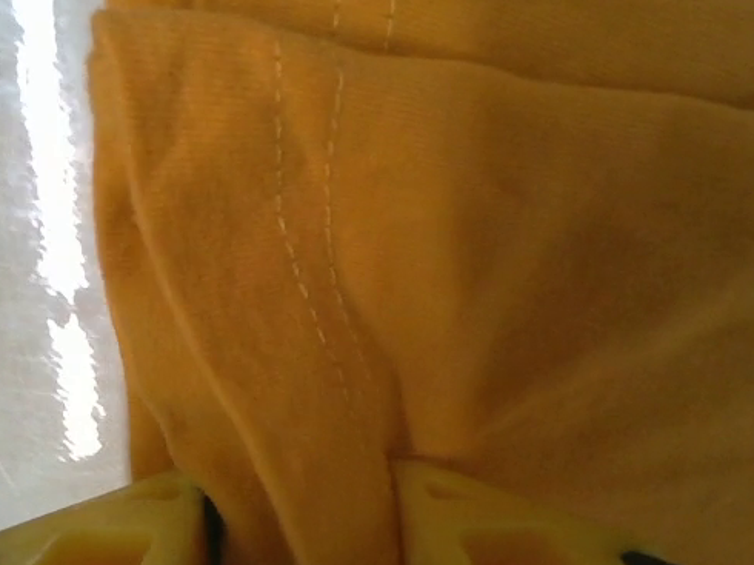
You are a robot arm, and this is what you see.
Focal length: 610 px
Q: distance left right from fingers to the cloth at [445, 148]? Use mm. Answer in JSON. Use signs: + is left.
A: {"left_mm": -18}
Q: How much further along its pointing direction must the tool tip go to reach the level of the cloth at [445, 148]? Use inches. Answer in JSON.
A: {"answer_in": 0.3}
